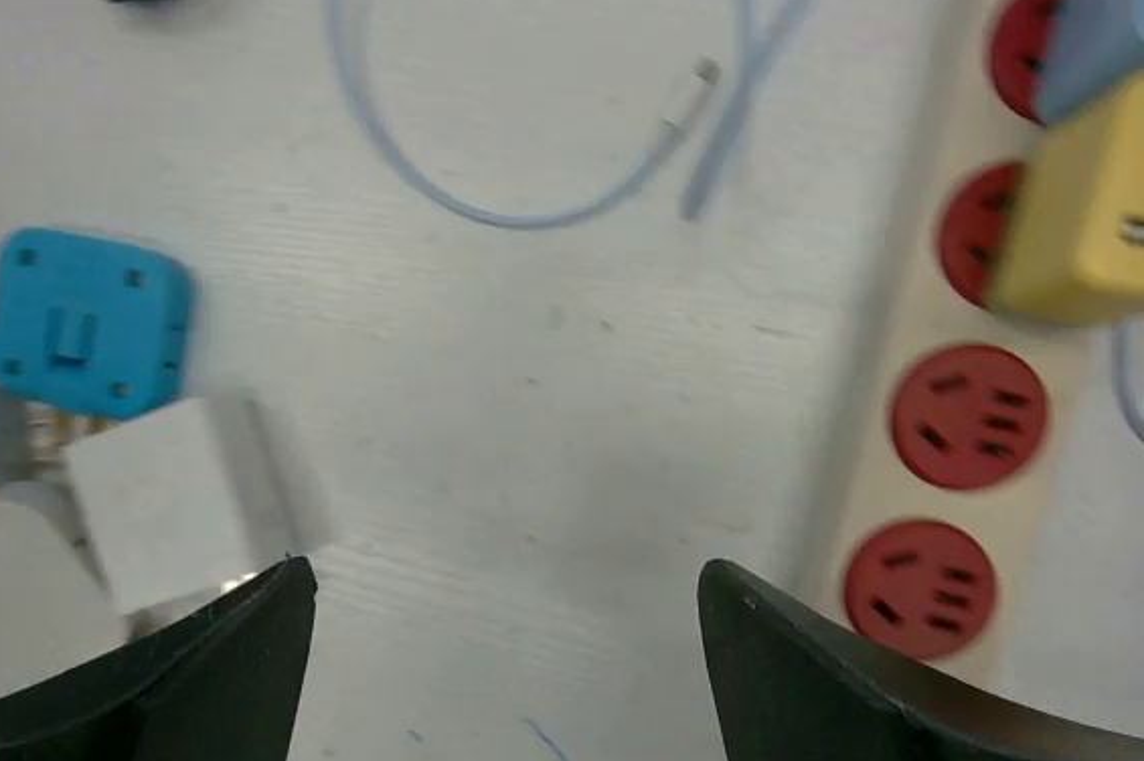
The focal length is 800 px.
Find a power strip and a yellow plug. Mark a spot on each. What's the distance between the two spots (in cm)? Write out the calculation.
Power strip: at (916, 563), depth ≈ 19.8 cm
Yellow plug: at (1070, 270), depth ≈ 15.1 cm
Difference in the image plane ≈ 6.1 cm
Depth difference = 19.8 - 15.1 = 4.7 cm
Straight-line distance = sqrt(difference in the image plane^2 + depth difference^2) = sqrt(6.1^2 + 4.7^2) = 7.7 cm
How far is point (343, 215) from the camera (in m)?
0.250
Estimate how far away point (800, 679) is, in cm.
9.9
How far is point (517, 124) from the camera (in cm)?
23.8
